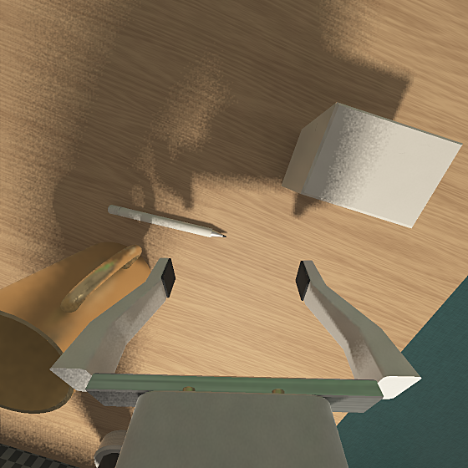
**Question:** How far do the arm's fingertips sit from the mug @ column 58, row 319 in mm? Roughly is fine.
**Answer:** Approximately 111 mm

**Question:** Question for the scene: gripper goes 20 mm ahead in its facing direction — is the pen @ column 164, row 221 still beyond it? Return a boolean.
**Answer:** True

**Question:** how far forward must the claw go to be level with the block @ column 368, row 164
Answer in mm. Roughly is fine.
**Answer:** Approximately 9 mm

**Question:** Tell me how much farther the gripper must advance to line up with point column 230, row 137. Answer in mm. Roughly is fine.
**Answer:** Approximately 85 mm

